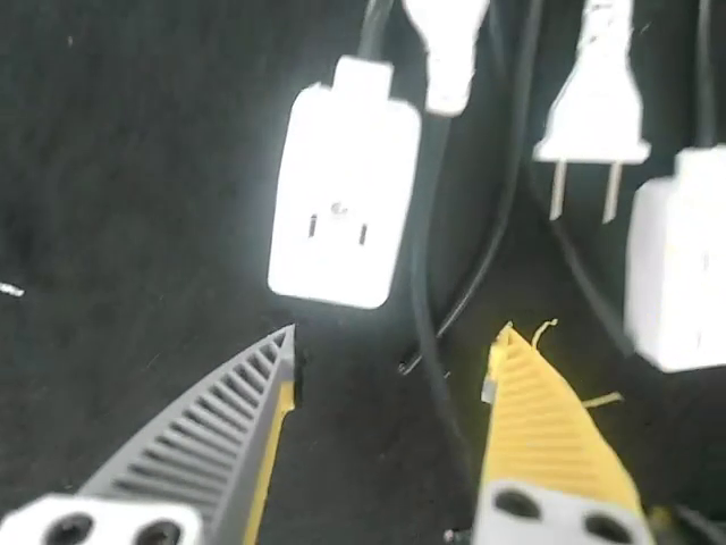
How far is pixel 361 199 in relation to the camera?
109mm

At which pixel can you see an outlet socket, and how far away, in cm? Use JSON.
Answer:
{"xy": [342, 204], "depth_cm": 11.0}

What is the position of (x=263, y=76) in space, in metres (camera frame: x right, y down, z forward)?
(-0.020, -0.044, 0.121)

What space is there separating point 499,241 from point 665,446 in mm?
94

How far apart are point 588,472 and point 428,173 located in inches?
2.88

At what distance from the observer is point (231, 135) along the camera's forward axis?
126 millimetres

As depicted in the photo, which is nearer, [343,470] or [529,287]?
[529,287]

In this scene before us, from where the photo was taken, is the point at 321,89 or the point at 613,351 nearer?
the point at 321,89

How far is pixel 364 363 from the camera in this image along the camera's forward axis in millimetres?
152

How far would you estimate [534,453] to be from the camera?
86 millimetres

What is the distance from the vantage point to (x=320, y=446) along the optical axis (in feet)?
0.54

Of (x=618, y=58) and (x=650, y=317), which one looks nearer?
(x=618, y=58)

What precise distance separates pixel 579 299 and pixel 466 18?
8.2 centimetres

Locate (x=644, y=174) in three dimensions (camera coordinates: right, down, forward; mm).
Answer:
(74, -23, 131)

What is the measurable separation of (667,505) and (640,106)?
137 mm

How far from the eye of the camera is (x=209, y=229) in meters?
0.14

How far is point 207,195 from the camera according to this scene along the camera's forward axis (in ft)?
0.43

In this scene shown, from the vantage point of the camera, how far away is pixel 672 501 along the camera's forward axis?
176mm
